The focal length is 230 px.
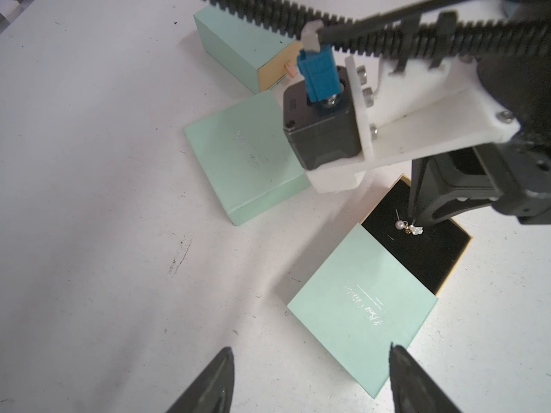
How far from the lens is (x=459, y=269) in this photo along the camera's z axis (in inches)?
8.63

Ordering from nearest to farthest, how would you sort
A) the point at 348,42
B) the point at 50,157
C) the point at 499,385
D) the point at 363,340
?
1. the point at 348,42
2. the point at 363,340
3. the point at 499,385
4. the point at 50,157

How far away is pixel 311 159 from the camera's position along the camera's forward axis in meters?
0.106

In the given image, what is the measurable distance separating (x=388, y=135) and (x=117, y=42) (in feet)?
1.082

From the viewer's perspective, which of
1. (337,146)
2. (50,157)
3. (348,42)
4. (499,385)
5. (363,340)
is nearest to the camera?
(348,42)

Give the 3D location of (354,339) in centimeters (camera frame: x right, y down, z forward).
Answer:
(6.1, 9.6, 17.2)

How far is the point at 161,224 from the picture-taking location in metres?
0.224

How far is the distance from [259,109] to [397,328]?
21.2 cm

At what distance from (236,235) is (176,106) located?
0.495 feet

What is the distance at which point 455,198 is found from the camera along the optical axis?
121 mm

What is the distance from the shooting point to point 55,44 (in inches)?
11.08

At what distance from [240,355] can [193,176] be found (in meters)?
0.161

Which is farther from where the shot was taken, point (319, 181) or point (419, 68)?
point (319, 181)

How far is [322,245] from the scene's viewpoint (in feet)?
0.727

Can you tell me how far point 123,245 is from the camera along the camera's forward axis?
21.9cm

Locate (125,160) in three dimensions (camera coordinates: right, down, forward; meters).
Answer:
(-0.148, -0.042, 0.242)

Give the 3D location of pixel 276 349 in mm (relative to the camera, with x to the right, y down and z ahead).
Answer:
(2, 115, 196)

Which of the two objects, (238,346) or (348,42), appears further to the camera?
(238,346)

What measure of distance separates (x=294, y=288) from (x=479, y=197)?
151mm

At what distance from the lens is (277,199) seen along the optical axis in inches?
8.73

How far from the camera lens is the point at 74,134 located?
0.250 m

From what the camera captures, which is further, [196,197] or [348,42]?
[196,197]

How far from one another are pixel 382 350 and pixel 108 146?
30.6 centimetres
